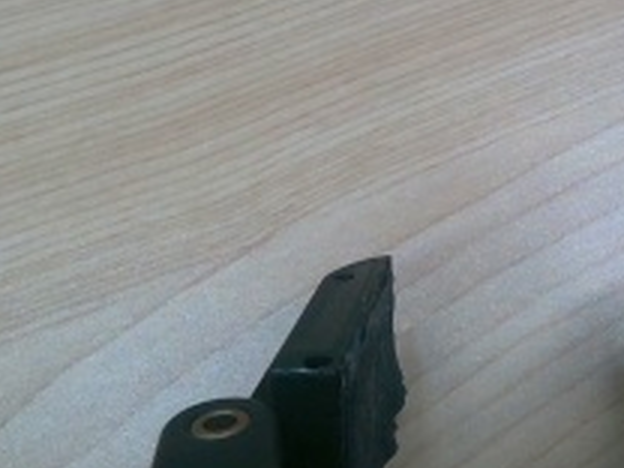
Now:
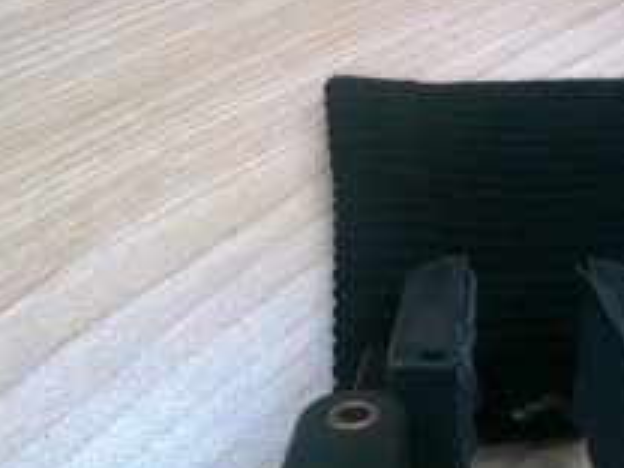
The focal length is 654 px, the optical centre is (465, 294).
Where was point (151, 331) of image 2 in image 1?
hidden
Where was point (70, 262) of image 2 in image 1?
[285, 229]
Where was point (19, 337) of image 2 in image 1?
[235, 297]
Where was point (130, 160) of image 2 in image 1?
[344, 134]
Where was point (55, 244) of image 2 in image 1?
[271, 209]
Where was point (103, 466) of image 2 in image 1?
hidden
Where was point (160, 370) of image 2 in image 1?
hidden
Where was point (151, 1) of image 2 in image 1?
out of view
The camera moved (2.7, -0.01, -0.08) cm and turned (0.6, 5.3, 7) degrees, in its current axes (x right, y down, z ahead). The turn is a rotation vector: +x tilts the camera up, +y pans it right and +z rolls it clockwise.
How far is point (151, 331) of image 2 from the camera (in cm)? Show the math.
Match in image 1: hidden, so can't triangulate
Estimated depth ≈ 11.5 cm
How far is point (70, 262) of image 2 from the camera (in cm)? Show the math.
Match in image 1: (285, 229)
Lens distortion: small
With the camera's turn undone = (285, 229) rotated by (-0.6, -5.3, -7) degrees = (212, 261)
Disparity in x = 212 - 70 = 142 px
Pixels from centre = 212 - 465 = -253 px
Depth = (focal length · move right - pixels from centre · move ahead) / disparity = (654 · 2.7 - (-253) · (-0.08)) / 142 = (1765.8 - 20.24) / 142 = 1745.56 / 142 = 12.3 cm
